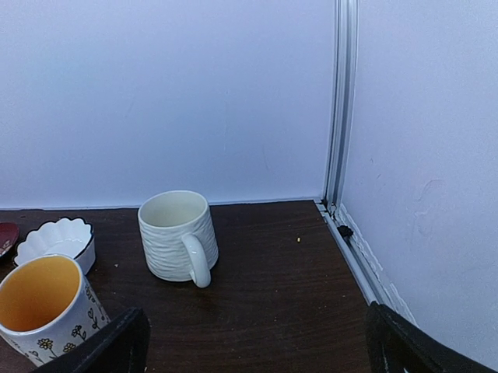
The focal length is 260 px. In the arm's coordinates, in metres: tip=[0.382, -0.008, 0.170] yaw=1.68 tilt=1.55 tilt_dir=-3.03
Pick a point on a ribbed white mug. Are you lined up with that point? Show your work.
Ribbed white mug: at (177, 231)
Going straight down, the gripper lands: below the image
Error right in the image ≈ -0.088 m
Error up in the image ≈ 0.175 m
Image right, in the arm's axes = (cos(yaw), sin(yaw)) = (cos(1.68), sin(1.68)) = (-0.109, 0.994)
Image up, in the arm's axes = (-sin(yaw), cos(yaw)) = (-0.994, -0.109)
Move = error right * image right + error up * image up = -0.088 * (-0.109, 0.994) + 0.175 * (-0.994, -0.109) = (-0.164, -0.107) m
Target = tip + move = (0.382, -0.008) + (-0.164, -0.107) = (0.218, -0.115) m
Distance to move = sqrt((-0.164)^2 + (-0.107)^2) = 0.196 m
Lined up (within 0.02 m)? 0.196 >= 0.02, so no
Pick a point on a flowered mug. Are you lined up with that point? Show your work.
Flowered mug: at (52, 311)
Going straight down, the gripper lands: below the image
Error right in the image ≈ -0.191 m
Error up in the image ≈ 0.050 m
Image right, in the arm's axes = (cos(yaw), sin(yaw)) = (cos(1.68), sin(1.68)) = (-0.109, 0.994)
Image up, in the arm's axes = (-sin(yaw), cos(yaw)) = (-0.994, -0.109)
Move = error right * image right + error up * image up = -0.191 * (-0.109, 0.994) + 0.050 * (-0.994, -0.109) = (-0.029, -0.195) m
Target = tip + move = (0.382, -0.008) + (-0.029, -0.195) = (0.353, -0.203) m
Distance to move = sqrt((-0.029)^2 + (-0.195)^2) = 0.197 m
Lined up (within 0.02 m)? 0.197 >= 0.02, so no
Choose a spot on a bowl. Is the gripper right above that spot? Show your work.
Bowl: at (68, 237)
Going straight down, the gripper lands: below the image
Error right in the image ≈ -0.310 m
Error up in the image ≈ 0.225 m
Image right, in the arm's axes = (cos(yaw), sin(yaw)) = (cos(1.68), sin(1.68)) = (-0.109, 0.994)
Image up, in the arm's axes = (-sin(yaw), cos(yaw)) = (-0.994, -0.109)
Move = error right * image right + error up * image up = -0.310 * (-0.109, 0.994) + 0.225 * (-0.994, -0.109) = (-0.190, -0.333) m
Target = tip + move = (0.382, -0.008) + (-0.190, -0.333) = (0.192, -0.341) m
Distance to move = sqrt((-0.190)^2 + (-0.333)^2) = 0.383 m
Lined up (within 0.02 m)? 0.383 >= 0.02, so no
